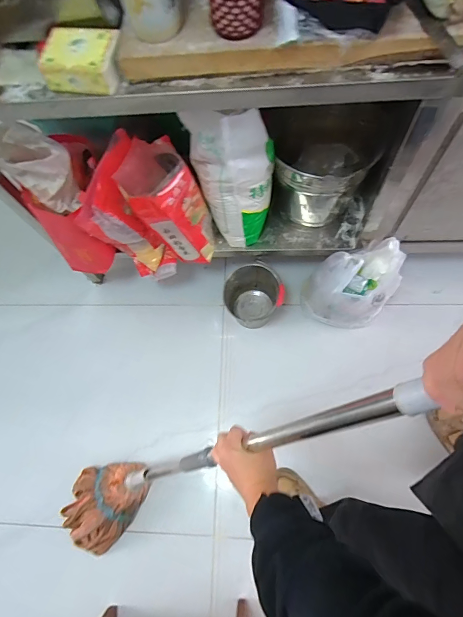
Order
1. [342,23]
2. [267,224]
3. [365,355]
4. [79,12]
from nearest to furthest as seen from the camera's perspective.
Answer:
[342,23]
[79,12]
[267,224]
[365,355]

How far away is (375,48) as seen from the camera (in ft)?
1.90

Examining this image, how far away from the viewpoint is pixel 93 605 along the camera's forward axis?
1.06m

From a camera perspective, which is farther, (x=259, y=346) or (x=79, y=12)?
(x=259, y=346)

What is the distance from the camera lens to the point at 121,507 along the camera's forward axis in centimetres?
104.5

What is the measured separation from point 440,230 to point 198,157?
76.6cm

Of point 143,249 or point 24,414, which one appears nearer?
point 143,249

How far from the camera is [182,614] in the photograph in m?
1.07

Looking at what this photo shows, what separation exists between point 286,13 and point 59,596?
1.56m

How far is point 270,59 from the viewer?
590 mm

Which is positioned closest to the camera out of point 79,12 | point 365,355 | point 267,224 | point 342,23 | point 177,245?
point 342,23

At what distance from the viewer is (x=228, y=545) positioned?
3.561ft

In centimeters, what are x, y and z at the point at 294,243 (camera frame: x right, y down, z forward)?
(20.2, -21.0, 113.8)

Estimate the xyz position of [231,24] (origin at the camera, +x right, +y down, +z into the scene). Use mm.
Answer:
(0, -451, 559)

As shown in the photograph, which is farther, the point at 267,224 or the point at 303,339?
the point at 303,339

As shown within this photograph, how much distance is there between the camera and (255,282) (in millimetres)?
1251

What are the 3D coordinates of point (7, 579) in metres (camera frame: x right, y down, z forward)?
(-0.689, 0.833, 1.082)

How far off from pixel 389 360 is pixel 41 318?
1.34 m

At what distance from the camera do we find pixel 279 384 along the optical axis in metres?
1.26

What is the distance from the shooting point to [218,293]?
1.44 metres

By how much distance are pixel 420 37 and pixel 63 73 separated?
59.4cm

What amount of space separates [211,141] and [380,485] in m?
1.10

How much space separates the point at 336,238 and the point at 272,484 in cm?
84.5
